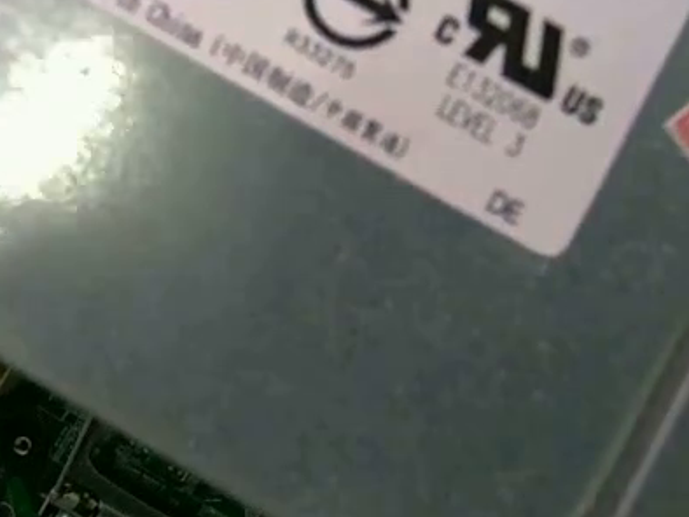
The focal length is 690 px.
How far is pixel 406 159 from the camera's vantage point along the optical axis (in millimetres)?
38

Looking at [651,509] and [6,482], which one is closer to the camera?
[651,509]

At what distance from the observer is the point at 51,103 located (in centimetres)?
3.6

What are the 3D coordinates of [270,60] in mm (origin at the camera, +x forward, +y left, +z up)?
(37, 4, 11)

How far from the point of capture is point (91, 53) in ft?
0.120

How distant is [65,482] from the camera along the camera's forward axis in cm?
17.2

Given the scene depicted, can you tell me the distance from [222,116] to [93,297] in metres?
0.012

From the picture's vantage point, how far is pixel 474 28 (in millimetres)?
38

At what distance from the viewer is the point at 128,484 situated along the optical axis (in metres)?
0.174

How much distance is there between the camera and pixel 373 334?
0.038 meters

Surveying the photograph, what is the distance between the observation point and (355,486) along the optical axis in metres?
0.038

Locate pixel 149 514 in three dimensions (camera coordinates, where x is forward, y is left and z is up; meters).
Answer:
(0.174, 0.049, -0.064)

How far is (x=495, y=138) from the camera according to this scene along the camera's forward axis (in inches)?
1.51

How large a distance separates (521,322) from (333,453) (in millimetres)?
12

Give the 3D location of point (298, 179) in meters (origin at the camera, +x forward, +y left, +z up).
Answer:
(0.037, 0.003, 0.004)

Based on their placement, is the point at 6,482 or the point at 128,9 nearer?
the point at 128,9

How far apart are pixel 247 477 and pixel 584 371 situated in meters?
0.019

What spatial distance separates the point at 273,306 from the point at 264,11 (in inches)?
0.64
